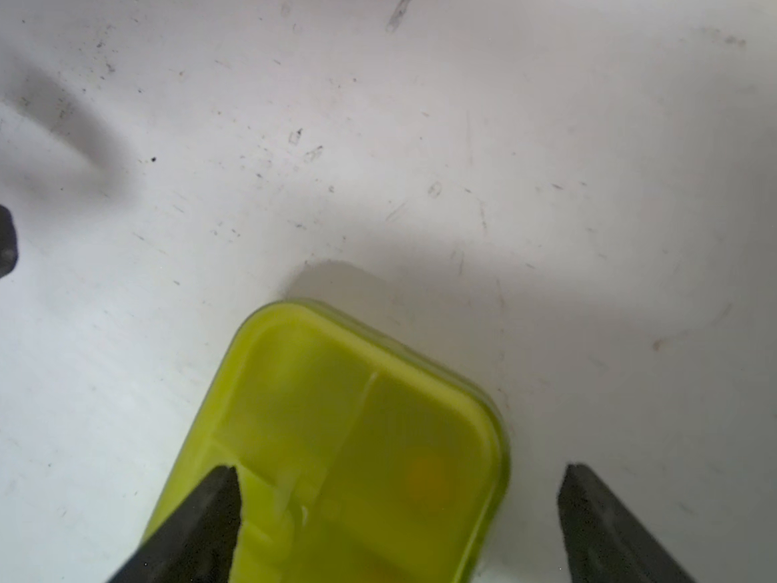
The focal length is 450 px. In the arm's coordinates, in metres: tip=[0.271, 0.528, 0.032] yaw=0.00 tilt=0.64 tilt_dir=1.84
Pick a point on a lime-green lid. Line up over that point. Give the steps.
Lime-green lid: at (363, 445)
Where the gripper would land: (408, 482)
Error right in the image: about -0.010 m
Error up in the image: about 0.007 m
Image right, in the arm's axes = (cos(yaw), sin(yaw)) = (cos(0.00), sin(0.00)) = (1.000, 0.000)
Image up, in the arm's axes = (-sin(yaw), cos(yaw)) = (0.000, 1.000)
Move = error right * image right + error up * image up = -0.010 * (1.000, 0.000) + 0.007 * (0.000, 1.000) = (-0.010, 0.007) m
New position = tip + move = (0.271, 0.528) + (-0.010, 0.007) = (0.261, 0.535) m
Distance to move = sqrt((-0.010)^2 + 0.007^2) = 0.012 m
Lined up to begin with (within 0.02 m)? 0.012 < 0.02, so yes
